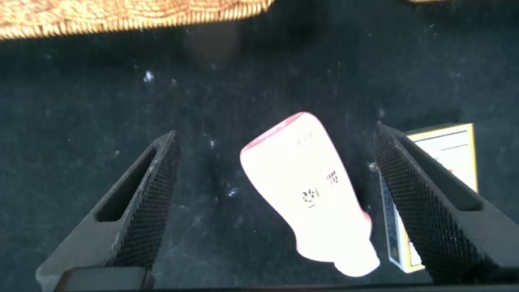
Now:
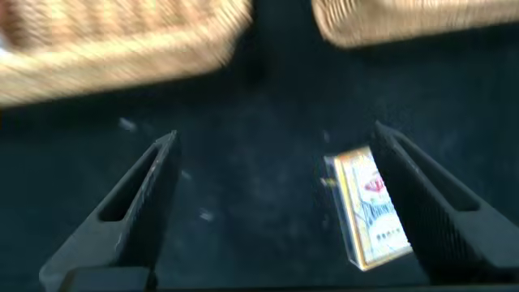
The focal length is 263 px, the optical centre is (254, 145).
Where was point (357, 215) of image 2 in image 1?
hidden
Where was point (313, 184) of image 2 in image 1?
[359, 167]
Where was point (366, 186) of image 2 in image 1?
hidden
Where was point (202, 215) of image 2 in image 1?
[226, 190]
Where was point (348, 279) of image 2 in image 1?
[385, 279]
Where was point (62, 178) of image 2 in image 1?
[69, 130]
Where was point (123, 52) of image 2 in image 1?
out of view
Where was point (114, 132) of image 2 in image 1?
[131, 82]
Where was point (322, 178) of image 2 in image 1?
[368, 162]
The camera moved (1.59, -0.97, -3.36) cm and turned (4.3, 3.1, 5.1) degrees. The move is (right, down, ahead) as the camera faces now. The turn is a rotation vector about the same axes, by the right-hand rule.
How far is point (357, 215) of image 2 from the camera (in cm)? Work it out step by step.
Match in image 1: hidden, so can't triangulate
Estimated depth ≈ 21.0 cm
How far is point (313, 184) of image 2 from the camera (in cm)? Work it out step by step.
Match in image 1: (359, 167)
Lens distortion: small
Corrected for the turn = (359, 167) rotated by (-4.3, -3.1, -5.1) degrees = (346, 178)
Shift in x = 346 - 313 = 33 px
Pixels from centre = 346 - 254 = 92 px
Depth = (focal length × move right - pixels from centre × move ahead) / shift = (263 × 1.59 - 92 × (-3.36)) / 33 = (418.17 - (-309.12)) / 33 = 727.29 / 33 = 22.0 cm
